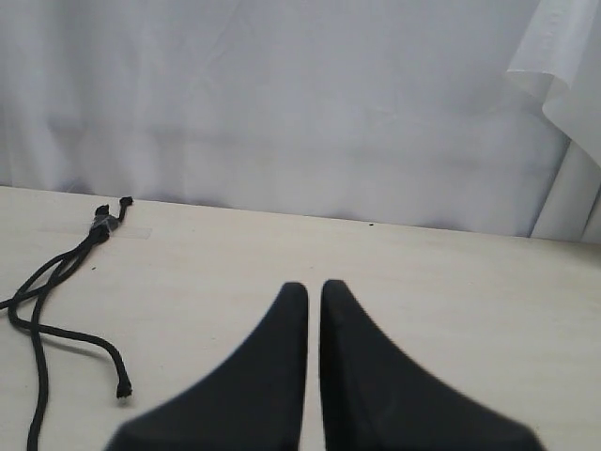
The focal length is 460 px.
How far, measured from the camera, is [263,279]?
560 millimetres

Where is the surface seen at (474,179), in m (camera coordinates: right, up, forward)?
(0.275, 0.041, 0.731)

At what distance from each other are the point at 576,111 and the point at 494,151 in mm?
118

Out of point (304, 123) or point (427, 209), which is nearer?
point (304, 123)

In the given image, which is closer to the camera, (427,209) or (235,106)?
(235,106)

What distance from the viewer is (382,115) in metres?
0.693

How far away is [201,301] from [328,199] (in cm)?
30.9

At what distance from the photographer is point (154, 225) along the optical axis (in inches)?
26.11

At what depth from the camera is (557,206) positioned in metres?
0.739

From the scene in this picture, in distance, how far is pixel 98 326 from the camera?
0.449 m

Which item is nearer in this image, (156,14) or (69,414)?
(69,414)

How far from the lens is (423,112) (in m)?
0.690

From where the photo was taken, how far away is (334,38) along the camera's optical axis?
2.140 ft

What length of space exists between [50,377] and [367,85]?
0.527m

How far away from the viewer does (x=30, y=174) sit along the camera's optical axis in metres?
0.736

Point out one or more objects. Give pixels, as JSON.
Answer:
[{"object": "cord", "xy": [92, 339]}]

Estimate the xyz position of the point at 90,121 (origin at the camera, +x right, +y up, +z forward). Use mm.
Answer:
(-316, 128, 707)

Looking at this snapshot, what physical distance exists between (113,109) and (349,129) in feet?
1.170
